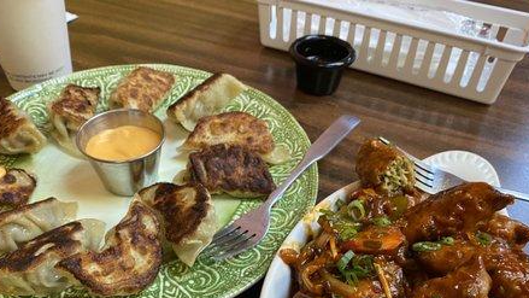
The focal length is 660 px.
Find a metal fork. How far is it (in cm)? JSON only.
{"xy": [447, 181], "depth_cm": 45.9}
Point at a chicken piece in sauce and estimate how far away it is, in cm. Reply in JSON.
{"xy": [504, 272], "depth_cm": 37.2}
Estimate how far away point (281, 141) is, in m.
0.54
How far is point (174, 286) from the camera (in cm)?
42.8
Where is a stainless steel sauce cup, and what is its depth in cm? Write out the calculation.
Position in the image: (123, 168)
Edge pixels: (109, 111), (136, 191)
Size in the image = sqrt((136 - 109)^2 + (191 - 111)^2) = 84 px
Physical size ≈ 6.3 cm
Distance from the camera = focal length * physical size / size in the image = 660 * 6.3 / 84 = 49.5 cm
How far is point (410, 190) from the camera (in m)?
0.45
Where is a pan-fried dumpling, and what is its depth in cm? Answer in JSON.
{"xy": [42, 261], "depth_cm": 41.7}
